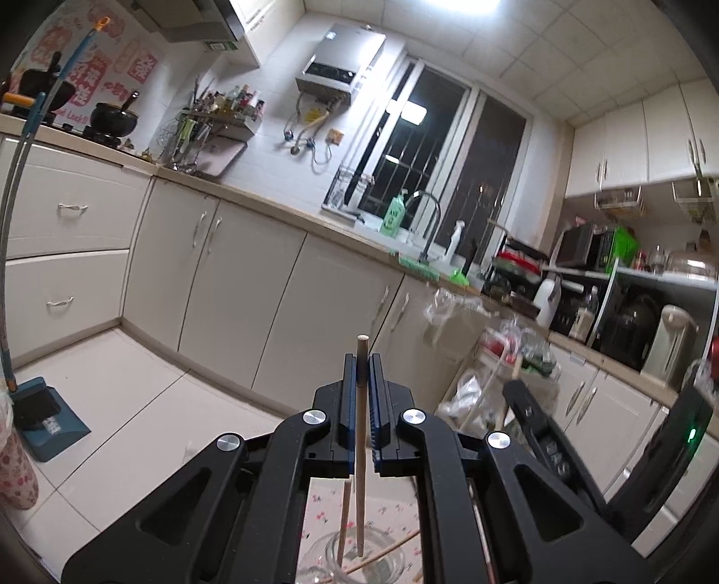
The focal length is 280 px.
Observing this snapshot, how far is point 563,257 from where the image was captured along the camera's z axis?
140.3 cm

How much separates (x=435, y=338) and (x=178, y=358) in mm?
1081

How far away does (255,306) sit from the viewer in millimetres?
980

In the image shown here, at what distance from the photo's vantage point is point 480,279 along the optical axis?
5.326 feet

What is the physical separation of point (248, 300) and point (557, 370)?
1231mm

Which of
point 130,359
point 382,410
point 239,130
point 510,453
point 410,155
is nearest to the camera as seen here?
point 510,453

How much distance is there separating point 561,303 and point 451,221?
852mm

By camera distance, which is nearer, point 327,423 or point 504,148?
point 327,423

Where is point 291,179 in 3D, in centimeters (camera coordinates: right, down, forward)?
(-37.3, -63.9, 144.6)

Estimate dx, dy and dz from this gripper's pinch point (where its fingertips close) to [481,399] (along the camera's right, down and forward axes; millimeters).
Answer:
(410, 320, 682)

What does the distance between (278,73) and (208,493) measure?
2.00 m

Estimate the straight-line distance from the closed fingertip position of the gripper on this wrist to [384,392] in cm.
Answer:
3.8

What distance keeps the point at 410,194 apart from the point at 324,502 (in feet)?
5.34

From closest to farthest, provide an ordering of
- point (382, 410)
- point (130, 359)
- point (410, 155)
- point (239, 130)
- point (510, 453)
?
1. point (510, 453)
2. point (382, 410)
3. point (130, 359)
4. point (239, 130)
5. point (410, 155)

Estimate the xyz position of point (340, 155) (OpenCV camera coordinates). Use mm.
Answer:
(-101, -789, 1455)

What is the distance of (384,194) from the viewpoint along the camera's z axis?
1611 mm

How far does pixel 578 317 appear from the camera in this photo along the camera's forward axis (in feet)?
3.11

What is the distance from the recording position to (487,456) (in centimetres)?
6.1

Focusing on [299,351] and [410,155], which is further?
[410,155]

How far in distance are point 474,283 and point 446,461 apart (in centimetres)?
170.0

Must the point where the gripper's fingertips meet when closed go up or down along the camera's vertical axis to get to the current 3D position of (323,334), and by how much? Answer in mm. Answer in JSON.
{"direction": "down", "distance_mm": 118}

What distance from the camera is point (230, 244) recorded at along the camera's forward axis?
0.94 meters

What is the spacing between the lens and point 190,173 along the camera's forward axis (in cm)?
121.8

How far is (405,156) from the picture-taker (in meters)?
1.59

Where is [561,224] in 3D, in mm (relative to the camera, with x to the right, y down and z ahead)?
(1406, -475, 1497)

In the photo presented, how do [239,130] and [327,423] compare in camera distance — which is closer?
[327,423]

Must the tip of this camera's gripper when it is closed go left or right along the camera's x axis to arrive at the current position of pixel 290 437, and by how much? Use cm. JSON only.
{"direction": "left", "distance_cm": 1.9}
